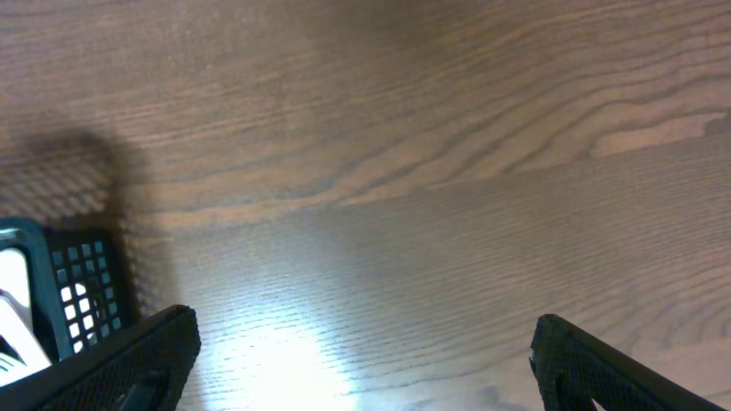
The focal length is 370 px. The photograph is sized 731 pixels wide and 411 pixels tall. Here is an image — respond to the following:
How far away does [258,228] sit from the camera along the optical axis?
0.311 m

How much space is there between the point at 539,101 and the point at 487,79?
49mm

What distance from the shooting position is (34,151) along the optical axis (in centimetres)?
30.3

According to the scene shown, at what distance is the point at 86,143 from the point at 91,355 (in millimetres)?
307

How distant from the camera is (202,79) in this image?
0.304 metres

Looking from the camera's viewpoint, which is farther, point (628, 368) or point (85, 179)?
point (85, 179)

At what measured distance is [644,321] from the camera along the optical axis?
324mm

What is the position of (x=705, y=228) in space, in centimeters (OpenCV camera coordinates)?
(30.0, 2.2, 32.1)

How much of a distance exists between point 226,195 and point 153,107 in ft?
0.307

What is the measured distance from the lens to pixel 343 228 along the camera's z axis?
1.027 ft

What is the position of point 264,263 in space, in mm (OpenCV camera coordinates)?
(-82, 50, 313)

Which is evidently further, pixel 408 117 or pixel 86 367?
pixel 408 117

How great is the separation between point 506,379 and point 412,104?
0.828 ft

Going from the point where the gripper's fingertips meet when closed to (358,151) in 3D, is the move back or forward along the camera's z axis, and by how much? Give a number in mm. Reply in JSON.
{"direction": "forward", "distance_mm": 215}

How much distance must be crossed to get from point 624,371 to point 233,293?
0.296 meters

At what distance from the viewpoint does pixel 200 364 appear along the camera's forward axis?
0.316 meters

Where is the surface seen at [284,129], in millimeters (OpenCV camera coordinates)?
(-64, -62, 308)

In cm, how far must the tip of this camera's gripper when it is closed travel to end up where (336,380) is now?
25.5

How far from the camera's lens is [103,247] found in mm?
290

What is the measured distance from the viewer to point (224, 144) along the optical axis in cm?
30.7

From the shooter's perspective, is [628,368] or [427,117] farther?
[427,117]

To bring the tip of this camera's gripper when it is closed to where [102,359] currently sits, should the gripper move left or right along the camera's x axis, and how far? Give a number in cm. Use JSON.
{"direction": "left", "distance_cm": 4.7}

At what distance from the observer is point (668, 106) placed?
31.5cm

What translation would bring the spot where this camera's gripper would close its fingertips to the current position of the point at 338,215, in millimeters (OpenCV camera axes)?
(-19, -25, 218)

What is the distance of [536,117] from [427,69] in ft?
0.330
